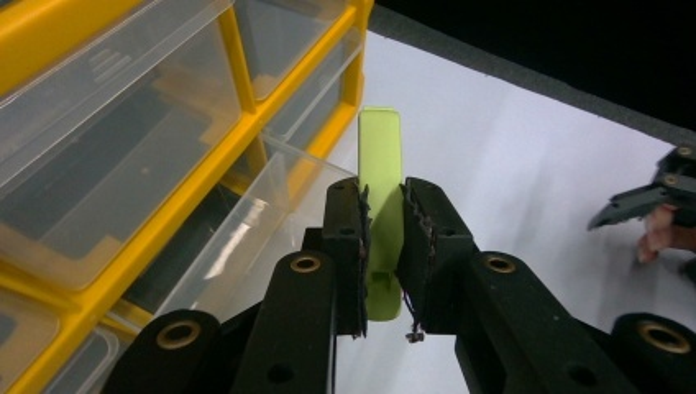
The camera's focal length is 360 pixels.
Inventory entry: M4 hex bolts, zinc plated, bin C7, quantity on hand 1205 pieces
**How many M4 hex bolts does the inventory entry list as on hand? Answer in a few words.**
1205 pieces

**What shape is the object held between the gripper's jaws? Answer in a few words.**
Long and narrow, with rounded corners

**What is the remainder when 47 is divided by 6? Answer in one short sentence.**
The remainder is 5.

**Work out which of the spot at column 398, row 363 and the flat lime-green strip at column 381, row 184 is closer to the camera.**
the flat lime-green strip at column 381, row 184

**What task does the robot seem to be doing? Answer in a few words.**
Putting an object in a drawer or taking it out

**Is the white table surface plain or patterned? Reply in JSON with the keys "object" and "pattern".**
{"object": "white table surface", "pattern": "plain"}

